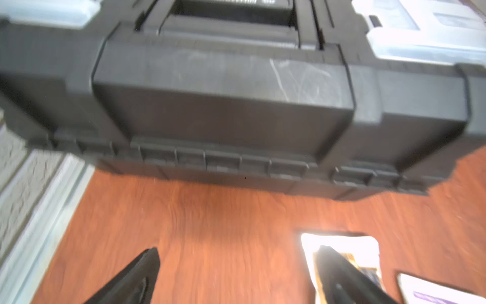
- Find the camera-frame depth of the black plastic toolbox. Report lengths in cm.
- Close to 10.7 cm.
